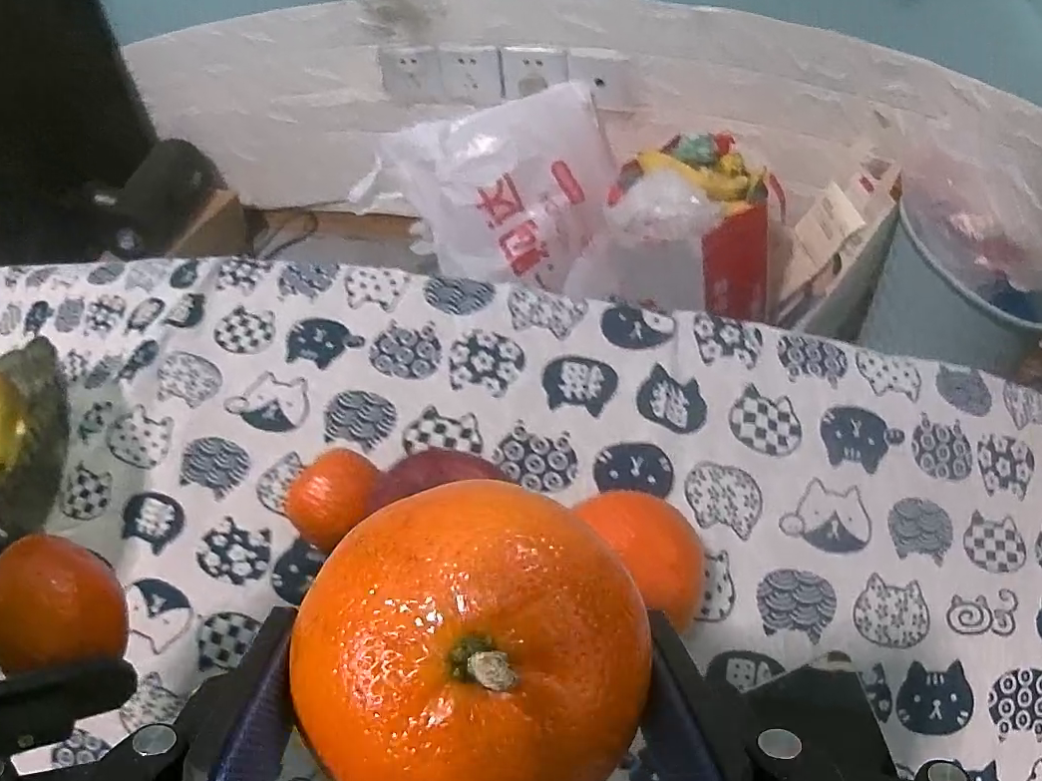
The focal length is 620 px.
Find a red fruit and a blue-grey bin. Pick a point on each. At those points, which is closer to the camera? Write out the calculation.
Red fruit: pixel (428, 468), depth ≈ 24.2 cm
Blue-grey bin: pixel (926, 315), depth ≈ 50.2 cm
Depths: 24.2 < 50.2
Closer: red fruit
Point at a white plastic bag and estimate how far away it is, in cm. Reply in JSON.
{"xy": [511, 185], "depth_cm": 66.0}
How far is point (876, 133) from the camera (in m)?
0.509
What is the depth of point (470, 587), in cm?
8.4
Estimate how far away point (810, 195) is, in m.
0.653
